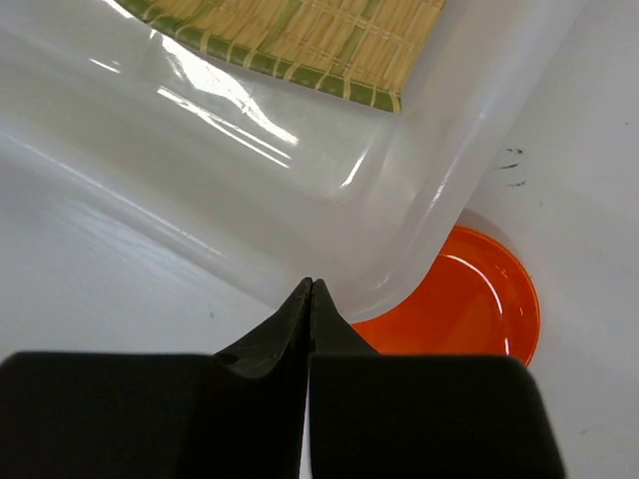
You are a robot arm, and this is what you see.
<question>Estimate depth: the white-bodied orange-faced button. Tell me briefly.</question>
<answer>I can't see the white-bodied orange-faced button here.</answer>
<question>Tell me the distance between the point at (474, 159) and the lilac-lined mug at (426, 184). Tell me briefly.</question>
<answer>I don't see the lilac-lined mug anywhere in the frame.</answer>
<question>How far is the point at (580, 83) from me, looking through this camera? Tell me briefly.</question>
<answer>From the lens, the point at (580, 83) is about 25.3 cm away.</answer>
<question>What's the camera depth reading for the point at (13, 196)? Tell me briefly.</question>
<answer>The point at (13, 196) is at a depth of 27.9 cm.</answer>
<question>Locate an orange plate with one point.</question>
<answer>(469, 299)</answer>
